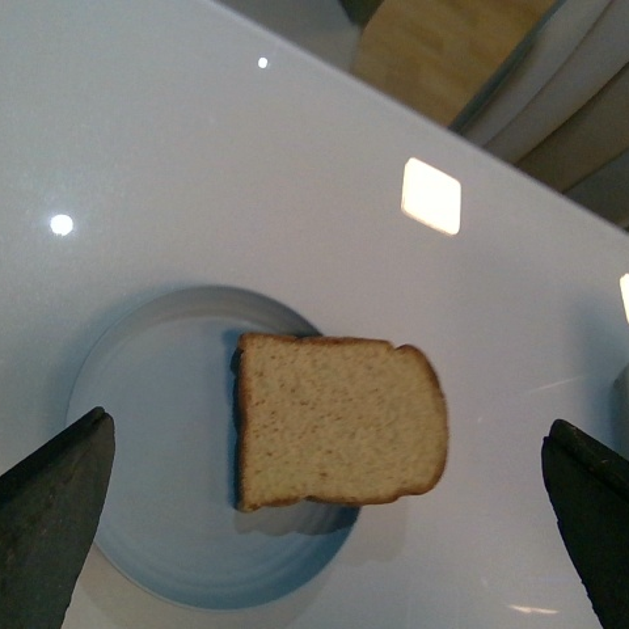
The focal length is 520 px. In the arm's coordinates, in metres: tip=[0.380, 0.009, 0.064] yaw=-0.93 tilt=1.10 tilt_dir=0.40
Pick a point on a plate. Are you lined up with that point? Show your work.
Plate: at (155, 446)
Where the gripper would land, going straight down: (108, 547)
Offset right in the image: about 0.020 m
Offset up in the image: about 0.061 m
Image right, in the arm's axes = (cos(yaw), sin(yaw)) = (cos(-0.93), sin(-0.93)) = (0.598, -0.802)
Image up, in the arm's axes = (-sin(yaw), cos(yaw)) = (0.802, 0.598)
Move = offset right * image right + offset up * image up = 0.020 * (0.598, -0.802) + 0.061 * (0.802, 0.598) = (0.061, 0.020) m
Goal = tip + move = (0.380, 0.009) + (0.061, 0.020) = (0.441, 0.029) m
Distance to move = sqrt(0.061^2 + 0.020^2) = 0.064 m
Lined up (within 0.02 m)? 0.064 >= 0.02, so no
